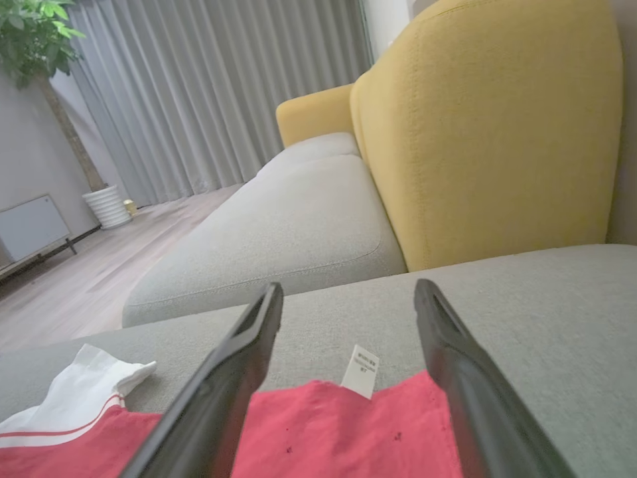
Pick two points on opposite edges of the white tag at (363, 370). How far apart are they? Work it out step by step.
Physical span ≈ 3.1 cm
Endpoints: (355, 392), (370, 352)
Span in pixels = √((370 − 355)² + (392 − 352)²) = 43 px
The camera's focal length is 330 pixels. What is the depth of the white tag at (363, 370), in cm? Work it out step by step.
Depth = focal length × physical span ÷ span in pixels = 330 × 3.1 ÷ 43 = 23.8 cm
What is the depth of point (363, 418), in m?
0.215
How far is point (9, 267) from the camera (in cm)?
201.5
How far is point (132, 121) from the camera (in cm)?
338.3
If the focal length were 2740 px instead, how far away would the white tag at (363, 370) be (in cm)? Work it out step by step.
Depth = focal length × physical span ÷ span in pixels = 2740 × 3.1 ÷ 43 = 197.5 cm
